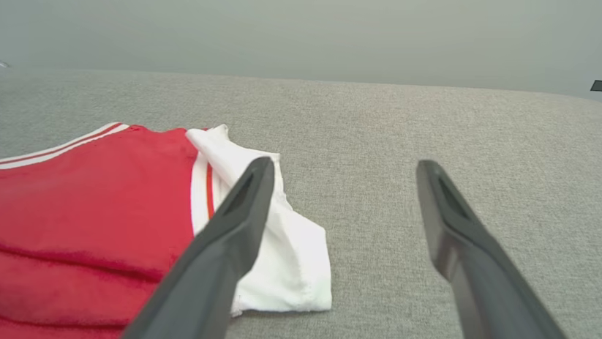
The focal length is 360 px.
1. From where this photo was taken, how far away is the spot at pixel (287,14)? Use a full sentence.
In this image, the depth of the spot at pixel (287,14) is roughly 22.4 inches.
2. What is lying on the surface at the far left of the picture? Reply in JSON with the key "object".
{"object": "red cloth with white trim"}
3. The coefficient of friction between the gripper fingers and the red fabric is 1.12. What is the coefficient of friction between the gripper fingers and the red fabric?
1.12
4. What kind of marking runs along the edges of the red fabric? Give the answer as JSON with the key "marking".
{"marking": "stripes"}
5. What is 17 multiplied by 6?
102
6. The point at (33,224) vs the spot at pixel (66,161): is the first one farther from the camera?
nope
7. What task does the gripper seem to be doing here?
Handling or folding cloth
